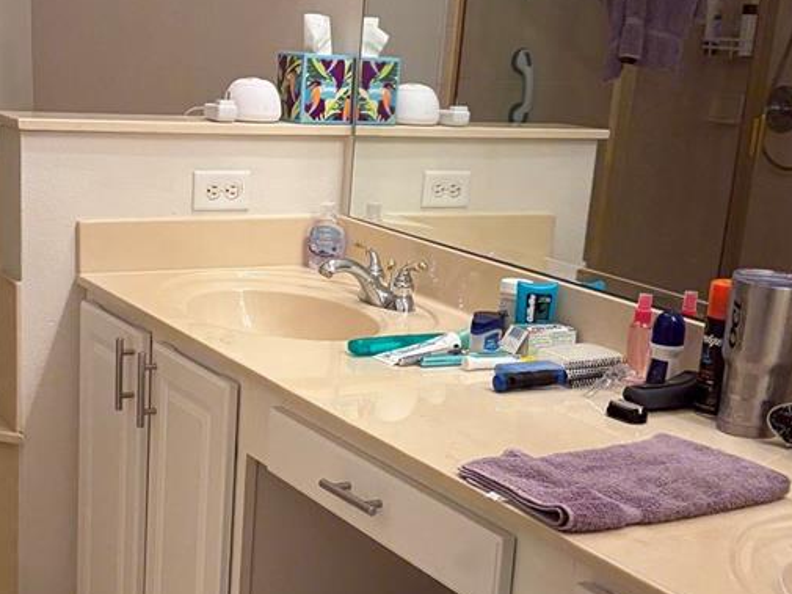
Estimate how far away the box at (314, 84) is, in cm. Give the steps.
Edges: (277, 87), (353, 87)
Physical span ≈ 15.2 cm
Span in the image = 353 - 277 = 76 px
Focal length ≈ 1410 px
Distance from the camera = focal length * physical span / span in the image = 1410 * 15.2 / 76 = 282.0 cm
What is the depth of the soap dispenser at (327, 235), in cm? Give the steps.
Edges: (322, 209), (322, 269)
Physical span ≈ 11.7 cm
Span in the image = 269 - 209 = 60 px
Distance from the camera = focal length * physical span / span in the image = 1410 * 11.7 / 60 = 274.9 cm
